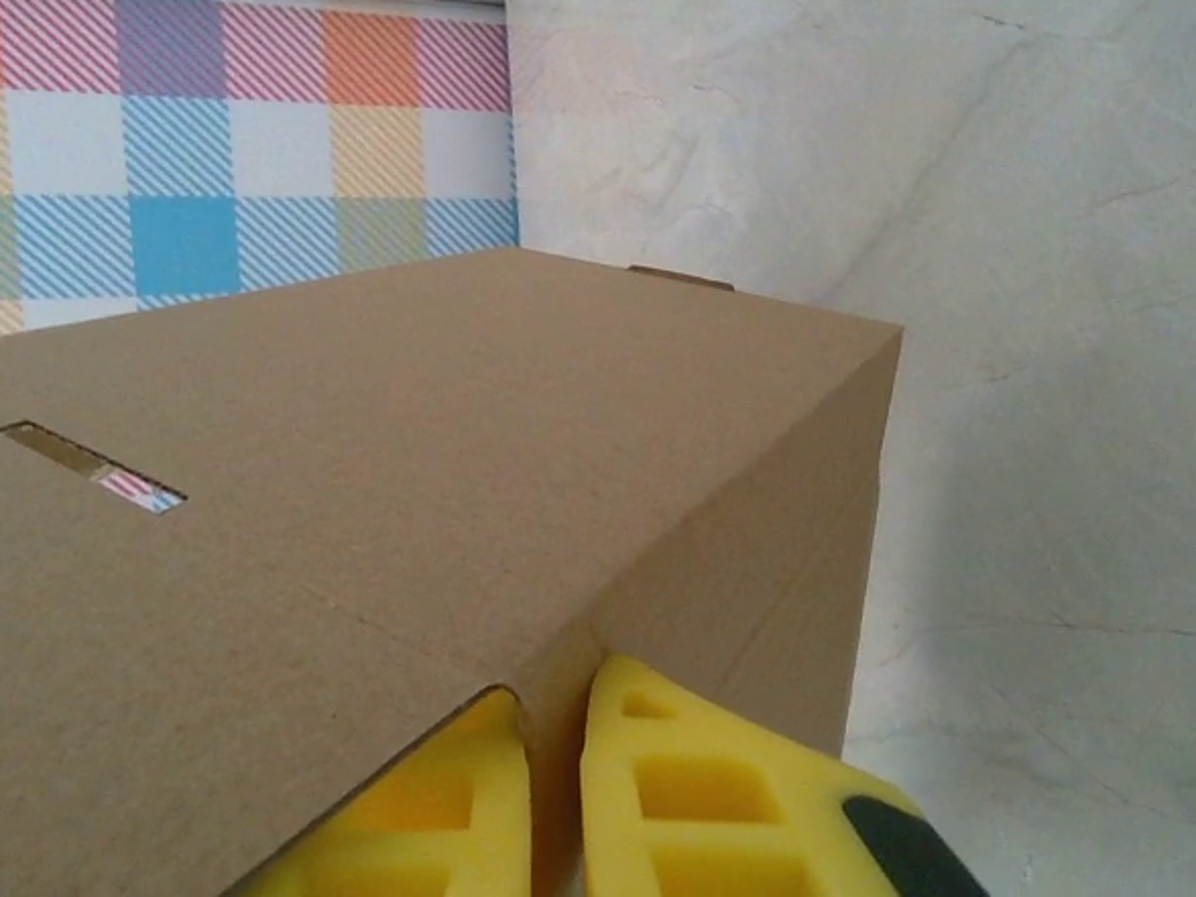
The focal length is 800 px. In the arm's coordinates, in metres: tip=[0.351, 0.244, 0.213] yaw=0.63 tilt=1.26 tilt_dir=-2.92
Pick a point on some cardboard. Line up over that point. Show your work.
Cardboard: pixel (462, 474)
Spot straight below the gripper: right of the image
Error right in the image ≈ -0.025 m
Error up in the image ≈ 0.025 m
Image right, in the arm's axes = (cos(yaw), sin(yaw)) = (cos(0.63), sin(0.63)) = (0.808, 0.589)
Image up, in the arm's axes = (-sin(yaw), cos(yaw)) = (-0.589, 0.808)
Move = error right × image right + error up × image up = -0.025 × (0.808, 0.589) + 0.025 × (-0.589, 0.808) = (-0.035, 0.005) m
New position = tip + move = (0.351, 0.244) + (-0.035, 0.005) = (0.316, 0.249) m
Distance to move = √((-0.035)² + 0.005²) = 0.035 m
Lined up to begin with (within 0.02 m)? 0.035 ≥ 0.02, so no
